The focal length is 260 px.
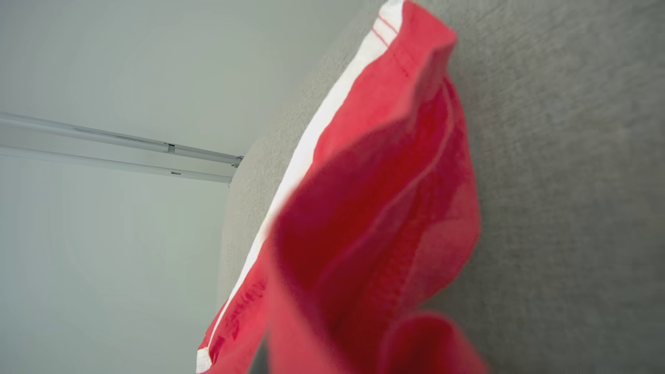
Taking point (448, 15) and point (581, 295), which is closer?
point (581, 295)

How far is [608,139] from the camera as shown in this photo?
6.4cm

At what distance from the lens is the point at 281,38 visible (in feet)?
1.805

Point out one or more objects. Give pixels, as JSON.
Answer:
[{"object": "red garment", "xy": [374, 234]}]

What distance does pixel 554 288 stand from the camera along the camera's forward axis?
69 mm

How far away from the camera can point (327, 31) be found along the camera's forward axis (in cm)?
53.5

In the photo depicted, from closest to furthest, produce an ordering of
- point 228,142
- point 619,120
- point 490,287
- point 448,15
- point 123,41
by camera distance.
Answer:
1. point 619,120
2. point 490,287
3. point 448,15
4. point 123,41
5. point 228,142

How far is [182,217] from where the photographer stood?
3.333 feet

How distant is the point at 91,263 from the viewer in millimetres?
829

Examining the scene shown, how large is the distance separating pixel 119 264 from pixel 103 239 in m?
0.103

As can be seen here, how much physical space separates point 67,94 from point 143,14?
0.447m

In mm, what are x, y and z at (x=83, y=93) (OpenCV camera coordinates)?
(-709, -267, 699)

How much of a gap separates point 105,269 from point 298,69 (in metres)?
0.921

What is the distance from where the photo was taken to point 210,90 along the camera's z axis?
2.336 ft

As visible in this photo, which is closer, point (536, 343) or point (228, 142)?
point (536, 343)

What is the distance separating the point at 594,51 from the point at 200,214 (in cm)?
117.3

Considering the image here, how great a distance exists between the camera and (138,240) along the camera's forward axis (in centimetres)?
91.8

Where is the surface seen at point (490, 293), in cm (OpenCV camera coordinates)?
(5.2, 3.5, 8.3)
